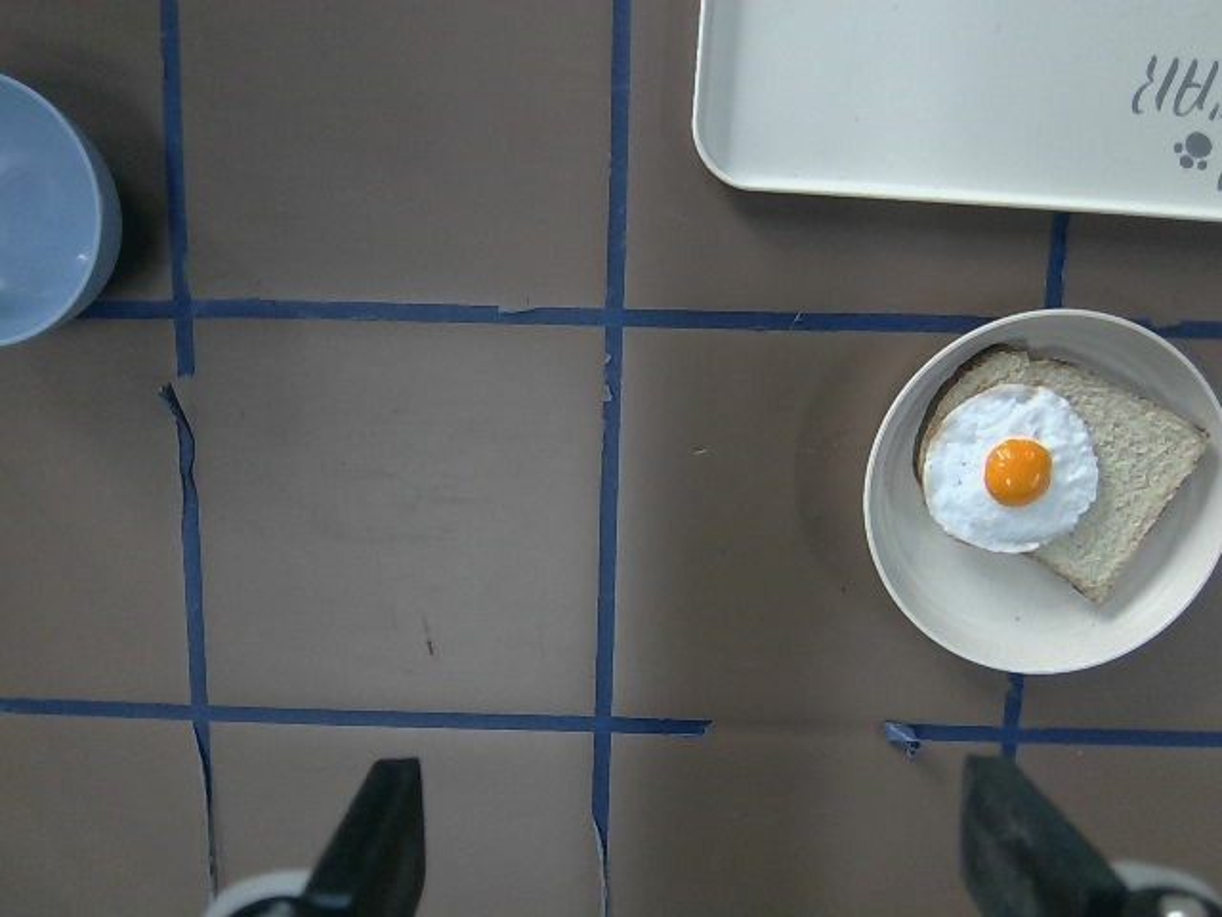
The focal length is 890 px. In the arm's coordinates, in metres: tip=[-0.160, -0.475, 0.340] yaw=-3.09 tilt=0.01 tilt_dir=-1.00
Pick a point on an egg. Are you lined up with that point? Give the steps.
Egg: at (1012, 467)
Going straight down, the gripper lands at: (646, 501)
Offset right in the image ≈ 0.191 m
Offset up in the image ≈ 0.019 m
Image right, in the arm's axes = (cos(yaw), sin(yaw)) = (cos(-3.09), sin(-3.09)) = (-0.999, -0.052)
Image up, in the arm's axes = (-sin(yaw), cos(yaw)) = (0.052, -0.999)
Move = offset right × image right + offset up × image up = 0.191 × (-0.999, -0.052) + 0.019 × (0.052, -0.999) = (-0.190, -0.029) m
Goal = tip + move = (-0.160, -0.475) + (-0.190, -0.029) = (-0.350, -0.504) m
Distance to move = √((-0.190)² + (-0.029)²) = 0.192 m
Lined up (within 0.02 m)? 0.192 ≥ 0.02, so no
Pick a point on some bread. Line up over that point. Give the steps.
Bread: at (1148, 449)
Going straight down, the gripper lands at: (646, 501)
Offset right in the image ≈ 0.270 m
Offset up in the image ≈ 0.026 m
Image right, in the arm's axes = (cos(yaw), sin(yaw)) = (cos(-3.09), sin(-3.09)) = (-0.999, -0.052)
Image up, in the arm's axes = (-sin(yaw), cos(yaw)) = (0.052, -0.999)
Move = offset right × image right + offset up × image up = 0.270 × (-0.999, -0.052) + 0.026 × (0.052, -0.999) = (-0.268, -0.040) m
Goal = tip + move = (-0.160, -0.475) + (-0.268, -0.040) = (-0.428, -0.515) m
Distance to move = √((-0.268)² + (-0.040)²) = 0.271 m
Already lined up (within 0.02 m)? 0.271 ≥ 0.02, so no
